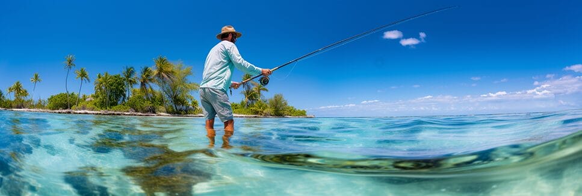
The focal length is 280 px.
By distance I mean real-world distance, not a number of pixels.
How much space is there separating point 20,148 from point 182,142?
1576 millimetres

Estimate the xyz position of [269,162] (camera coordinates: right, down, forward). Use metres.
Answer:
(-0.19, 0.56, 2.49)

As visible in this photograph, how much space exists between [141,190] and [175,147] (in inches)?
57.1

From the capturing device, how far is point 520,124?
5582mm

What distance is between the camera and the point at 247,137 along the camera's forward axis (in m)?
4.71

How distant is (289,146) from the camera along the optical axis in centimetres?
369

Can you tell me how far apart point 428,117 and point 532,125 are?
23.9ft

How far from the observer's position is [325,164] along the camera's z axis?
2348 mm

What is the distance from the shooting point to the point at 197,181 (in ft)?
6.70

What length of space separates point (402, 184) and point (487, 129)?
4.75m

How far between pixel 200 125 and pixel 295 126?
2.98 meters

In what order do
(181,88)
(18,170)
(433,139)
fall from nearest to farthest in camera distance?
(18,170)
(433,139)
(181,88)

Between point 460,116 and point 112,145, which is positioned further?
point 460,116

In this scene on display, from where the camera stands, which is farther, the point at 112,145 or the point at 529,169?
the point at 112,145

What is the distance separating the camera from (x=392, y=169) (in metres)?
2.16

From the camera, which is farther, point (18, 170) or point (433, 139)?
point (433, 139)

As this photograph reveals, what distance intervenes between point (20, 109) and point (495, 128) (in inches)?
2195

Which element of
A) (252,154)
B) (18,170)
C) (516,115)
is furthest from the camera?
(516,115)

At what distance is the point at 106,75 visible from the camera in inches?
1864

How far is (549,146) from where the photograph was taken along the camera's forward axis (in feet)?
6.24

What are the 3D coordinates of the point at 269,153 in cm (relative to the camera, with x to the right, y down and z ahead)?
(-23, 58, 297)

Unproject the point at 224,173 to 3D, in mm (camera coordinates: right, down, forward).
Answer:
(-506, 580, 2172)

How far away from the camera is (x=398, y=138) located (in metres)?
4.72
